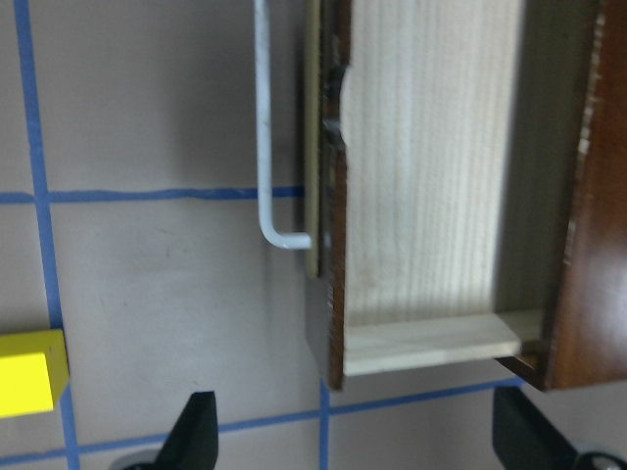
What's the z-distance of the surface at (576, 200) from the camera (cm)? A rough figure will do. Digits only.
25
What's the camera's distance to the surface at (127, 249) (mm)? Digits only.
396
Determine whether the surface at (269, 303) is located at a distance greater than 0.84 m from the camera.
No.
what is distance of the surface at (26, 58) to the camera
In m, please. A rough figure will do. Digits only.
0.35
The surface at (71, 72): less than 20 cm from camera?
No.
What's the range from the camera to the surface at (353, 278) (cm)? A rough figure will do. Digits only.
32
